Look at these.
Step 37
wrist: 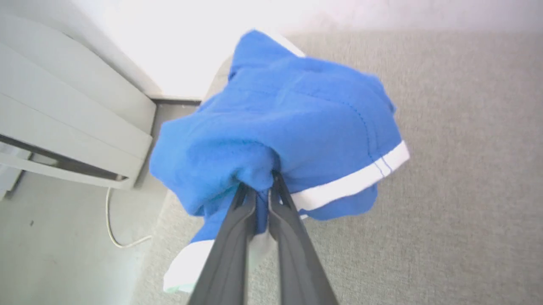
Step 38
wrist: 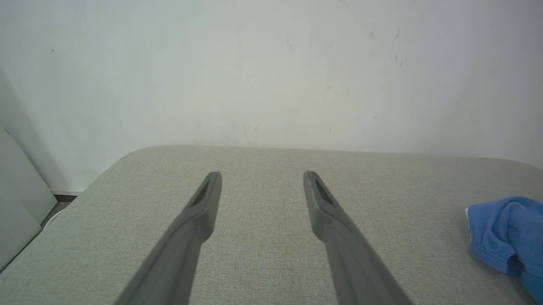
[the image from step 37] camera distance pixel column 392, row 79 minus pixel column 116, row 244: -39.9 centimeters
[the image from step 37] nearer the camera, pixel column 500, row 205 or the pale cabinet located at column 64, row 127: Pixel column 500, row 205
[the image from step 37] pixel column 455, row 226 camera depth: 14.8 centimeters
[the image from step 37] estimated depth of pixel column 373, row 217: 16.7 centimeters
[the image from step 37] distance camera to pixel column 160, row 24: 51.5 centimeters
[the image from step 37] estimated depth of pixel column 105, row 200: 69.6 centimeters
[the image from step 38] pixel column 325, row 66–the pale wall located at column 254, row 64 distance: 18.4 centimeters
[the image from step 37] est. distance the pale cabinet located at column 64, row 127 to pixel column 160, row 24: 34.3 centimeters
